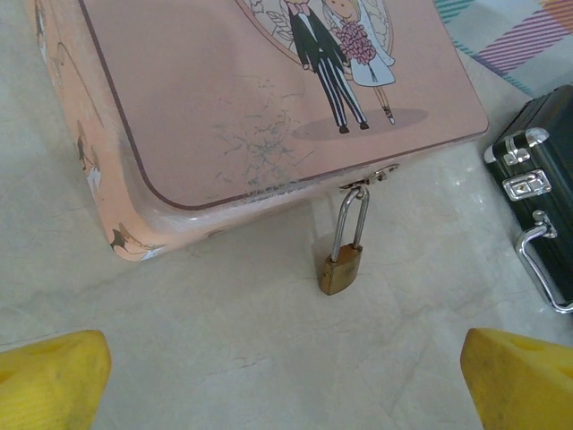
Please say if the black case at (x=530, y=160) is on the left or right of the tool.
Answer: The black case at (x=530, y=160)? right.
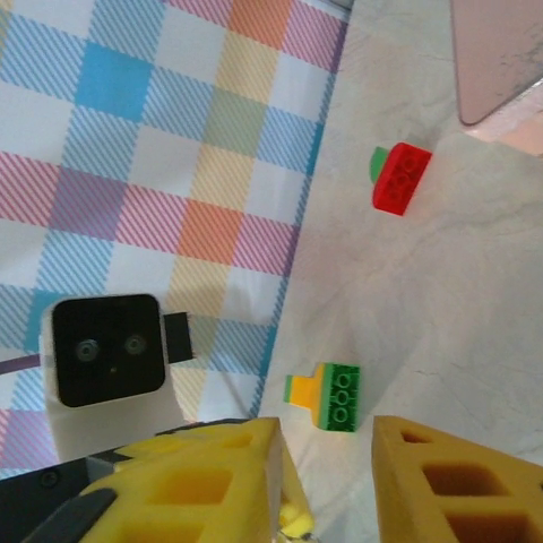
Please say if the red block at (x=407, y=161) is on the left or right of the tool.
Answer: The red block at (x=407, y=161)? right.
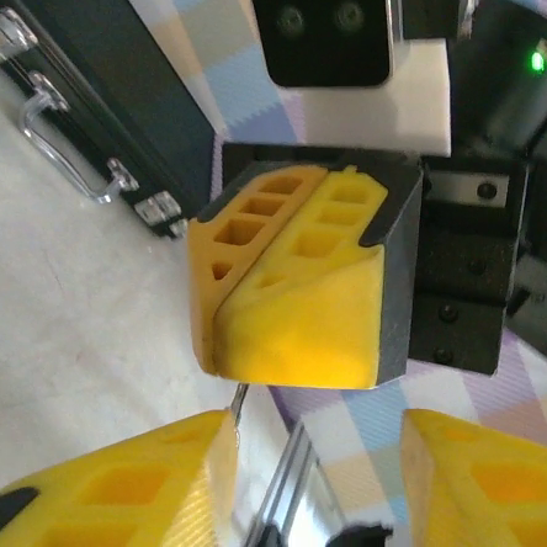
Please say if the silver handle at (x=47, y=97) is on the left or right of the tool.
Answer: The silver handle at (x=47, y=97)? left.
